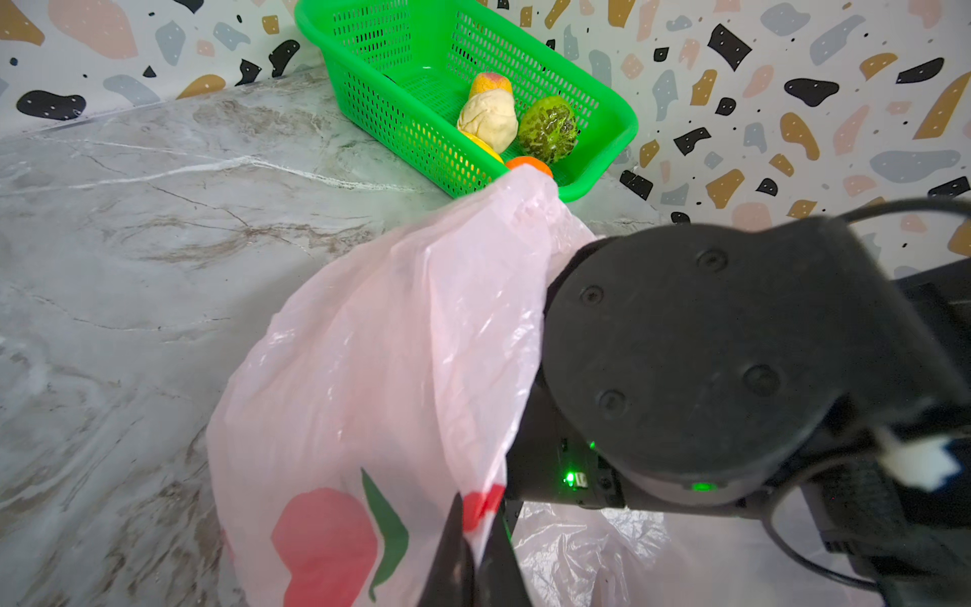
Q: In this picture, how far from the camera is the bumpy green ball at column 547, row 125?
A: approximately 43.3 cm
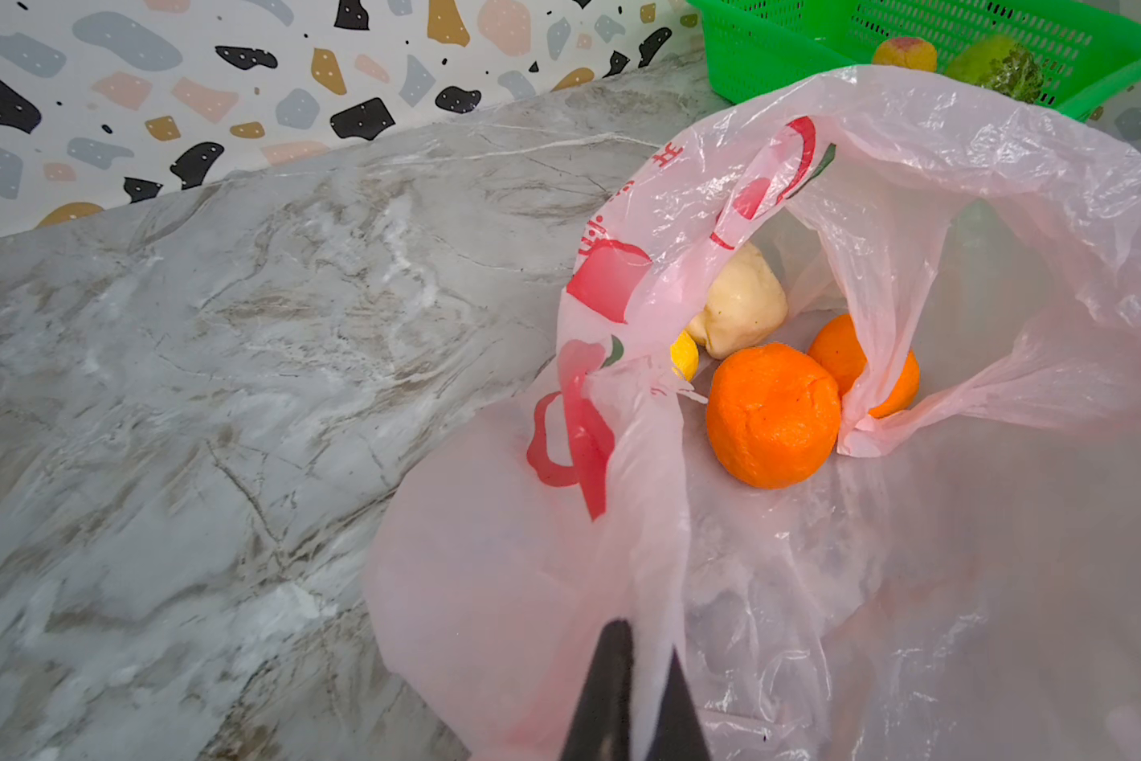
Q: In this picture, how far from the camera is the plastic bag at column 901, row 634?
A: approximately 25.4 cm
